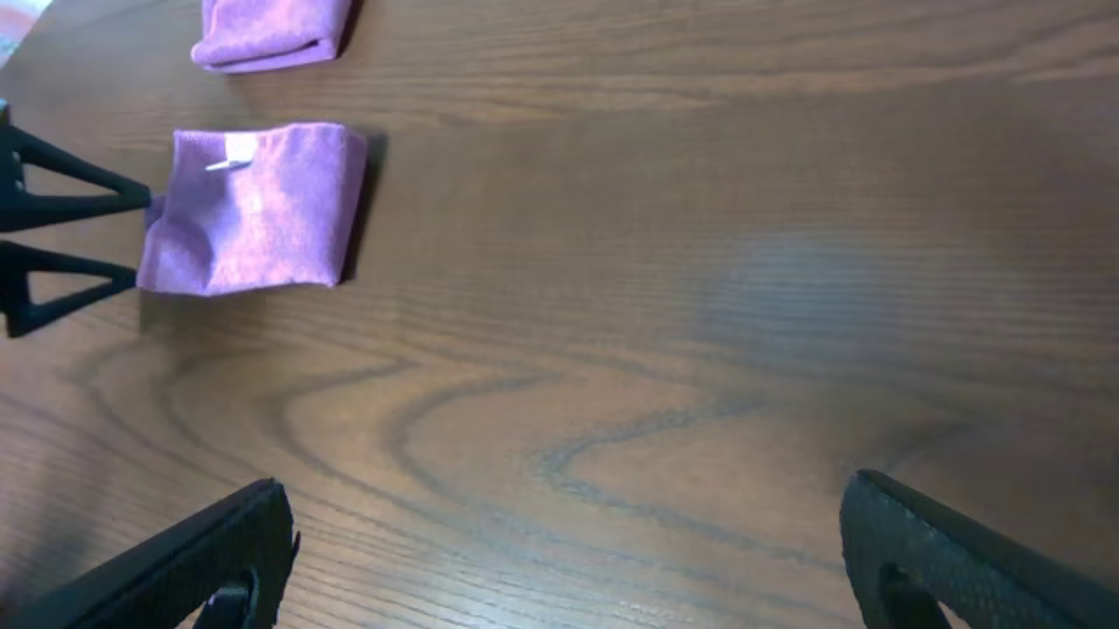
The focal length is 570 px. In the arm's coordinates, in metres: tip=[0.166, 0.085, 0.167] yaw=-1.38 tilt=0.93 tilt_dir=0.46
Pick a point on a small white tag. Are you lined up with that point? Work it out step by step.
Small white tag: at (238, 140)
Spot straight below the gripper: (690, 565)
Offset right in the picture ≈ -0.284 m
Offset up in the picture ≈ 0.276 m
Picture right, in the arm's axes = (cos(yaw), sin(yaw)) = (cos(-1.38), sin(-1.38)) = (0.190, -0.982)
Picture up, in the arm's axes = (-sin(yaw), cos(yaw)) = (0.982, 0.190)
Move = offset right × picture right + offset up × picture up = -0.284 × (0.190, -0.982) + 0.276 × (0.982, 0.190) = (0.217, 0.331) m
Target = tip + move = (0.166, 0.085) + (0.217, 0.331) = (0.383, 0.416) m
Distance to move = √(0.217² + 0.331²) = 0.396 m
Lined up (within 0.02 m)? 0.396 ≥ 0.02, so no
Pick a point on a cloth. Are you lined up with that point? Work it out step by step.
Cloth: at (250, 224)
Spot straight below the gripper: (690, 565)
Offset right in the picture ≈ -0.264 m
Offset up in the picture ≈ 0.208 m
Picture right, in the arm's axes = (cos(yaw), sin(yaw)) = (cos(-1.38), sin(-1.38)) = (0.190, -0.982)
Picture up, in the arm's axes = (-sin(yaw), cos(yaw)) = (0.982, 0.190)
Move = offset right × picture right + offset up × picture up = -0.264 × (0.190, -0.982) + 0.208 × (0.982, 0.190) = (0.154, 0.299) m
Target = tip + move = (0.166, 0.085) + (0.154, 0.299) = (0.320, 0.384) m
Distance to move = √(0.154² + 0.299²) = 0.336 m
Lined up (within 0.02 m)? 0.336 ≥ 0.02, so no
